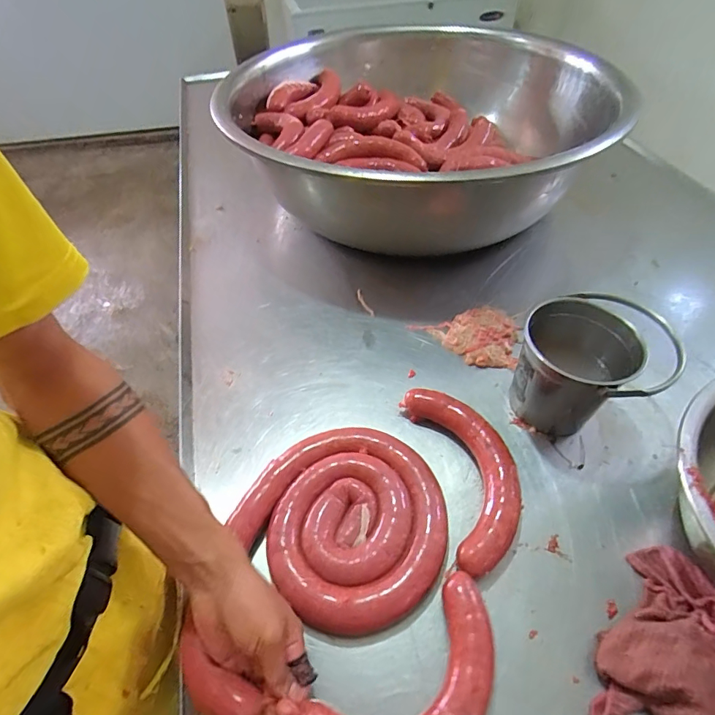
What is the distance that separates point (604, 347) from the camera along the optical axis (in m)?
0.576

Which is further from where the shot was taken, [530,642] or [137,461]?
[530,642]

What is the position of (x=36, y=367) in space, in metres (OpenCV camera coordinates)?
(-0.249, 0.008, 0.347)

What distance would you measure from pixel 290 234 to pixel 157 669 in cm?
73.1

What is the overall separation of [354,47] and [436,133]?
1.079 feet

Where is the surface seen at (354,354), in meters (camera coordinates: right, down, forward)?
(-0.005, -0.004, 0.685)

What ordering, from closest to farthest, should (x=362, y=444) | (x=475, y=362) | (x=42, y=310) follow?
(x=42, y=310), (x=362, y=444), (x=475, y=362)

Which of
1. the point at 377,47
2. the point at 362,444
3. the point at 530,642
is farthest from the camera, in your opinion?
the point at 377,47

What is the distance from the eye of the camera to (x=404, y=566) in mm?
461

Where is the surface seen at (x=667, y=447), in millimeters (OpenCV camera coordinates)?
(398, 115, 572)

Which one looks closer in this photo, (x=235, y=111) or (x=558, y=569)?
(x=558, y=569)

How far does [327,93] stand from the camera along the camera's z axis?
97.7 centimetres

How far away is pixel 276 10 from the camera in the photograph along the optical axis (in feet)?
7.024

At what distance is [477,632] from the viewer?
41.5cm

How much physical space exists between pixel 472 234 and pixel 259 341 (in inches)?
15.96

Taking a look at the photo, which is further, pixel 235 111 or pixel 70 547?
pixel 235 111

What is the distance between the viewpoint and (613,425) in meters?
0.597

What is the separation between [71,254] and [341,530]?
36.7 centimetres

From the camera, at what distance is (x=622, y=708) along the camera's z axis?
40.0 centimetres

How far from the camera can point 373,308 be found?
76.2cm

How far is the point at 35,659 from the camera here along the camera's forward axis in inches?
11.66

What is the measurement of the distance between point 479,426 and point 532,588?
18.5cm

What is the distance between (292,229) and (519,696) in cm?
80.7
